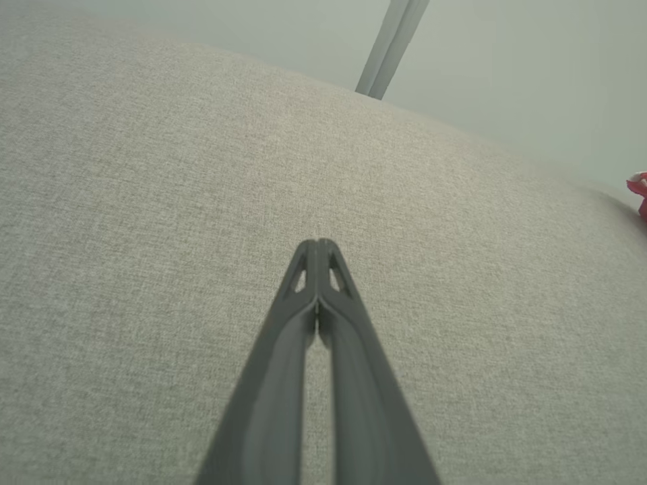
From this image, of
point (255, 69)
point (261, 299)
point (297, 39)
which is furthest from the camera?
point (297, 39)

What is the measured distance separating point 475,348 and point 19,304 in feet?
0.709

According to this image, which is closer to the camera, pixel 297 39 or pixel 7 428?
pixel 7 428

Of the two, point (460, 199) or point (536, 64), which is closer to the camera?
point (460, 199)

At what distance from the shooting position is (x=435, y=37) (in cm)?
63.7

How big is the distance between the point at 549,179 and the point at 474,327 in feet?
1.014

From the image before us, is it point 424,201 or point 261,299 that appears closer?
point 261,299

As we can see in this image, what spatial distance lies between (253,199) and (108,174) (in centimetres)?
8.0

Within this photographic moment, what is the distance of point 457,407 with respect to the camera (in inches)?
6.37

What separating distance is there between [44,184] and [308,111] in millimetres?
214

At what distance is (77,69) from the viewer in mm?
224

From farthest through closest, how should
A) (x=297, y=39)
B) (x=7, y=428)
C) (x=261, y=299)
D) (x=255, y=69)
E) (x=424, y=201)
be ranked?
(x=297, y=39), (x=255, y=69), (x=424, y=201), (x=261, y=299), (x=7, y=428)

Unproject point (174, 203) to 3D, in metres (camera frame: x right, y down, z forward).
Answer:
(-0.080, -0.021, 0.174)

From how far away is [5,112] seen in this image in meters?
0.174

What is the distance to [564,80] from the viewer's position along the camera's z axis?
0.703 m

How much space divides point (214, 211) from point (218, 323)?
66 mm

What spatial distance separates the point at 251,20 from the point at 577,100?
28.78 inches

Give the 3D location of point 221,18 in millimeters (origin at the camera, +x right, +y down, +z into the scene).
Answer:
(-197, -436, 614)

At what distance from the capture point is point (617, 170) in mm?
906

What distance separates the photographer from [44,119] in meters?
0.180

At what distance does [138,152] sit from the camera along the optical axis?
189 millimetres

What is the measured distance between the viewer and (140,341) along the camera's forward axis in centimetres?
12.9

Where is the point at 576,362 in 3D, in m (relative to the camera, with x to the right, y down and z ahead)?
(0.156, 0.074, 0.206)
